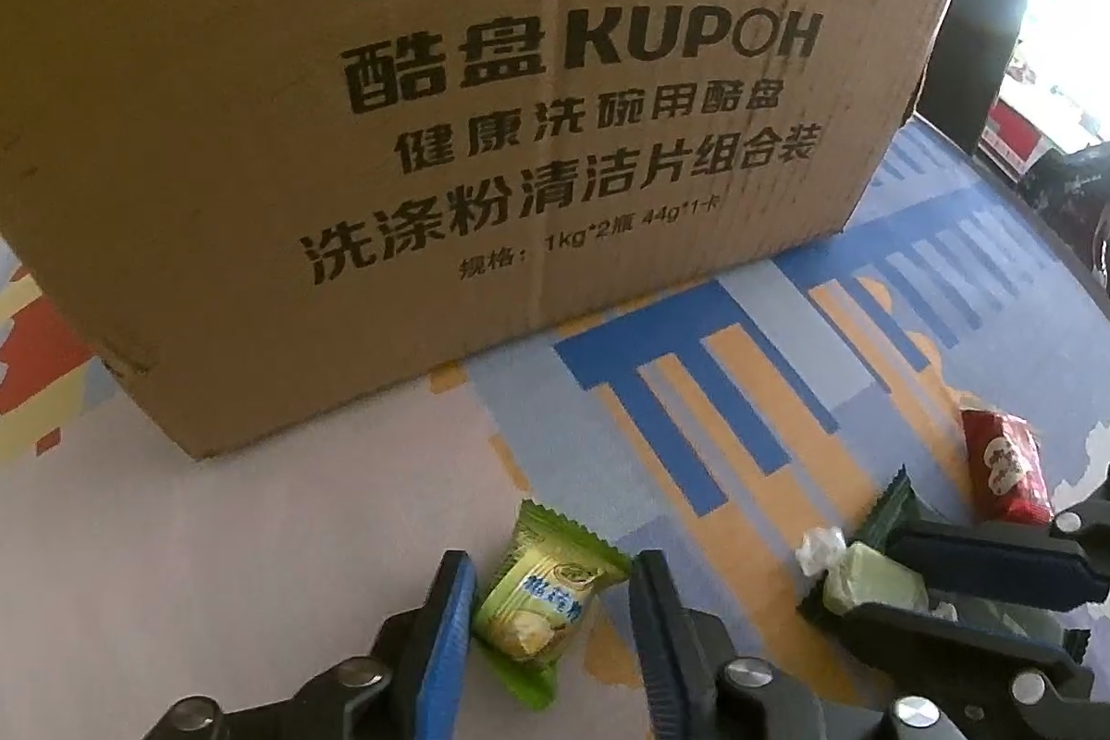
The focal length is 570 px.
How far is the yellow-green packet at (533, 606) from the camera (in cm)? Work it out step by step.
Actual span: about 3.6 cm
Edge pixels: (496, 670), (582, 525)
Span in pixels = sqrt((582 - 496)^2 + (670 - 525)^2) = 169 px
Distance from the camera = focal length * actual span / span in pixels = 570 * 3.6 / 169 = 12.1 cm
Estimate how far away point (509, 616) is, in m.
0.110
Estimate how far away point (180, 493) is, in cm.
13.3
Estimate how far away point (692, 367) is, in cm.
15.8
